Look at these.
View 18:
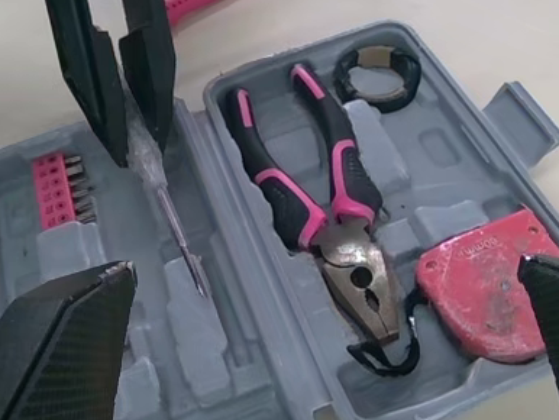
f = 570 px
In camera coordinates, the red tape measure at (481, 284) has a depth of 22.0 cm.
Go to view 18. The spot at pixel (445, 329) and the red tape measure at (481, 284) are 2.3 cm apart.
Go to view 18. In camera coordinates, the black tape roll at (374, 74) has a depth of 30.2 cm.
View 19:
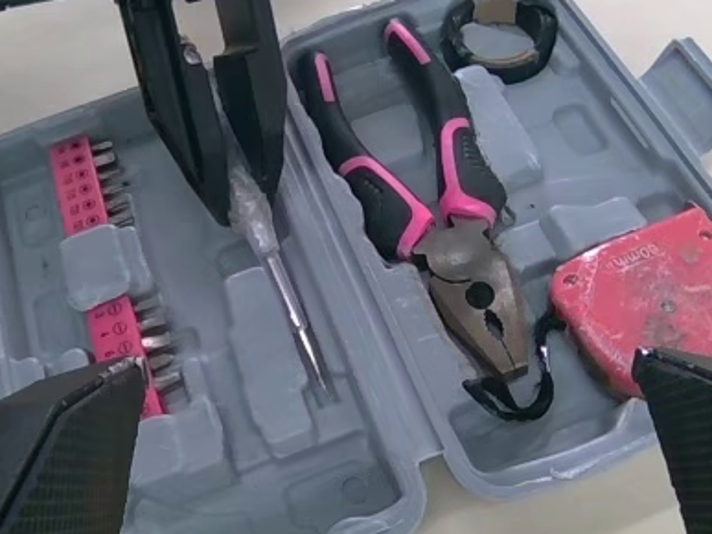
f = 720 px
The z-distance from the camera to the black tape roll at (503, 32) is 29.5 cm.
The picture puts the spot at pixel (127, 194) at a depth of 26.7 cm.
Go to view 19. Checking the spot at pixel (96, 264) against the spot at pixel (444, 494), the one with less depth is the spot at pixel (444, 494).
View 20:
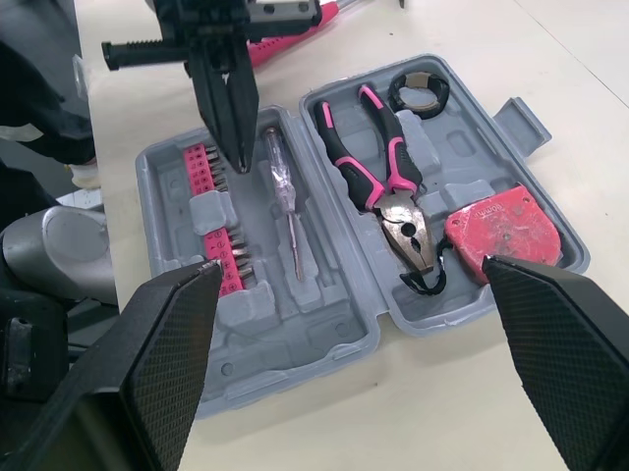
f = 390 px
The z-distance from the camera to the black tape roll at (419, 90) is 29.4 cm.
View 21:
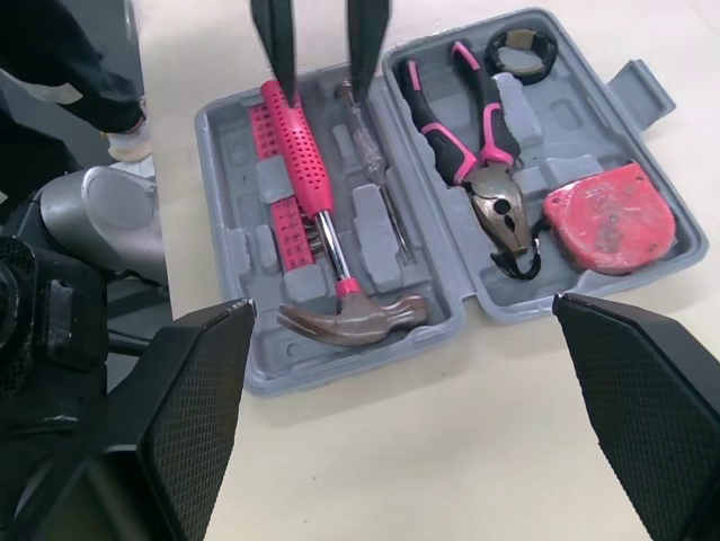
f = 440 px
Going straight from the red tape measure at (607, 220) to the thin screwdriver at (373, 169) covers 12.8 cm.
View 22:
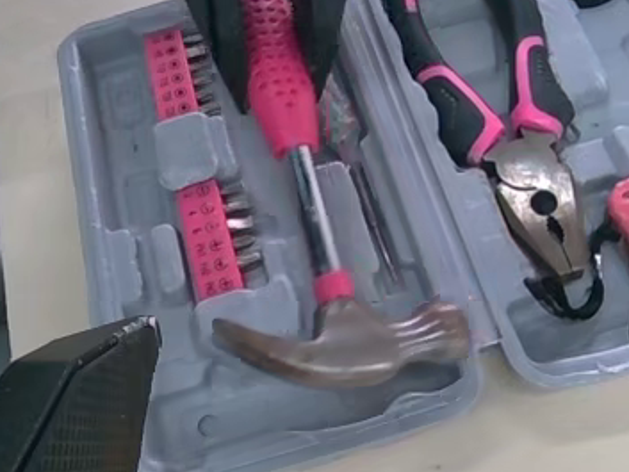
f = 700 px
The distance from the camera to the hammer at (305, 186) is 21.7 cm.
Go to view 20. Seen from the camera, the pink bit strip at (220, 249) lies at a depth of 24.0 cm.
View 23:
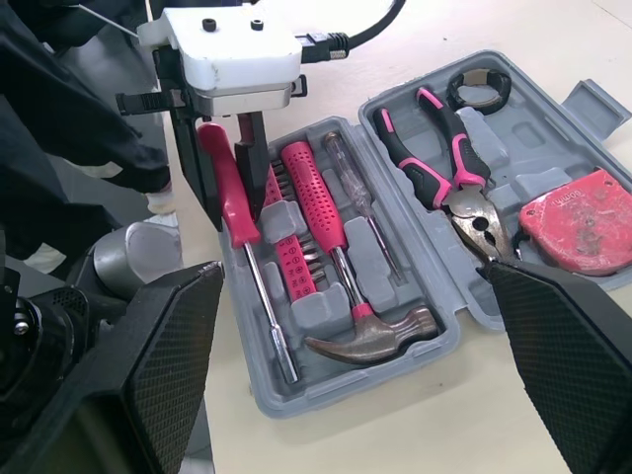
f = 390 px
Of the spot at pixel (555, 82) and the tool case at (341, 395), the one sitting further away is the spot at pixel (555, 82).
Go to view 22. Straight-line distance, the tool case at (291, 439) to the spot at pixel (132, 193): 11.2 cm.
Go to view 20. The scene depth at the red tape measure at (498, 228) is 22.3 cm.
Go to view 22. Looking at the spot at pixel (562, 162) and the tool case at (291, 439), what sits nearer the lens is the tool case at (291, 439).
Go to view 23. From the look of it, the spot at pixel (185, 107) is 19.7 cm from the camera.
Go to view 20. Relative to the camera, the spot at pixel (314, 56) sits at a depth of 33.4 cm.
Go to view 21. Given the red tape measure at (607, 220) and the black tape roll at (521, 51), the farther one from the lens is the black tape roll.
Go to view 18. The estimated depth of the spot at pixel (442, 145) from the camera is 27.1 cm.
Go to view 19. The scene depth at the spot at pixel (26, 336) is 24.0 cm.
